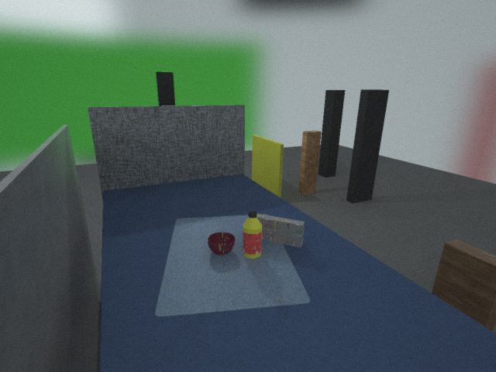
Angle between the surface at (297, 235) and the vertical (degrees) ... 1°
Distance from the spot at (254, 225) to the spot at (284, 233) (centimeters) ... 16.7 centimeters
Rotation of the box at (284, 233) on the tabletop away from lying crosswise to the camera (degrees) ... 22°
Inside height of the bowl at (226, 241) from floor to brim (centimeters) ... 4.9 centimeters
